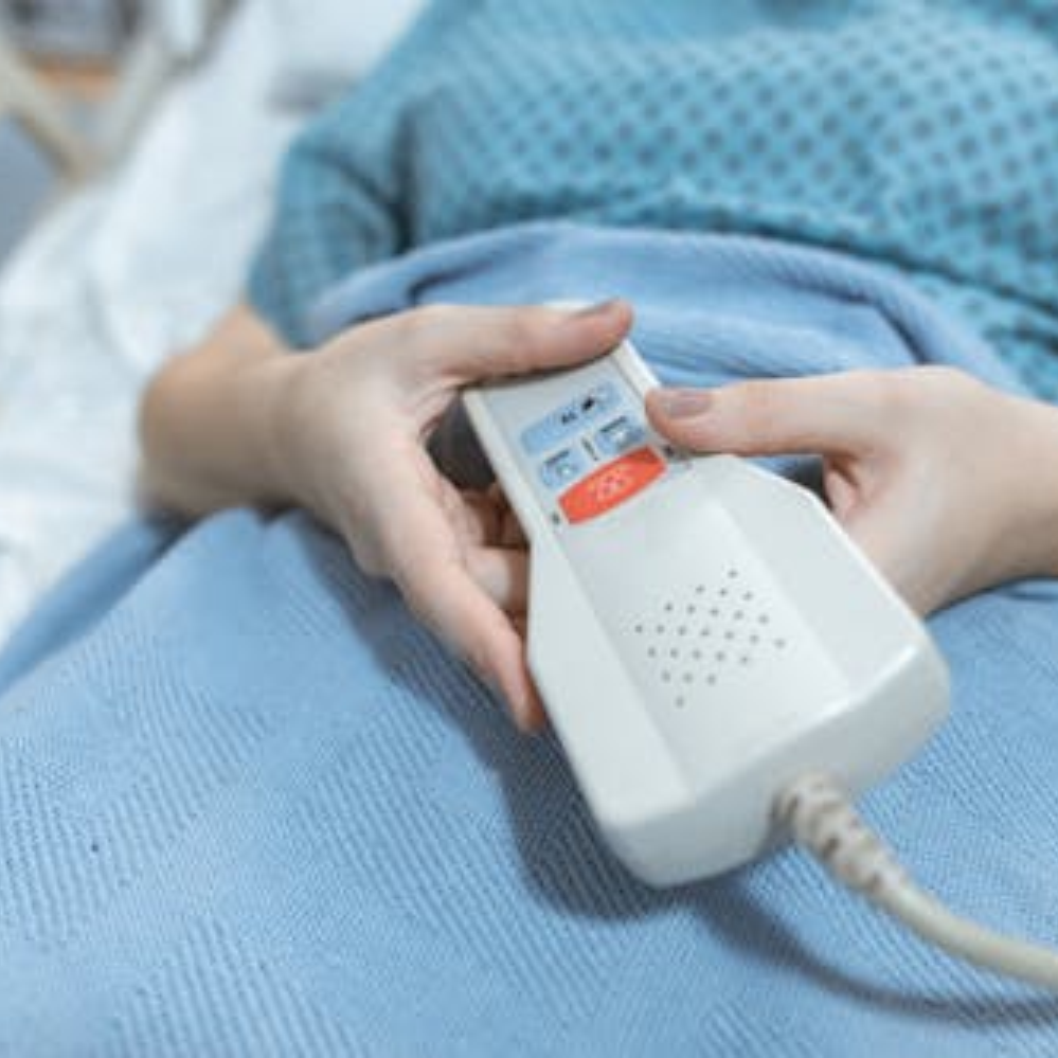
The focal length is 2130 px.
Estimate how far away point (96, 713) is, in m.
0.68
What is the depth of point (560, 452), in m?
0.64
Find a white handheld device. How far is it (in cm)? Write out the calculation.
Position in the image: (694, 624)
Edges: (529, 382), (853, 789)
Size in the image = sqrt((853 - 529)^2 + (789 - 382)^2) = 520 px
Physical size ≈ 14.0 cm
Distance = focal length * physical size / size in the image = 2130 * 14.0 / 520 = 57.3 cm
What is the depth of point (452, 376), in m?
0.69
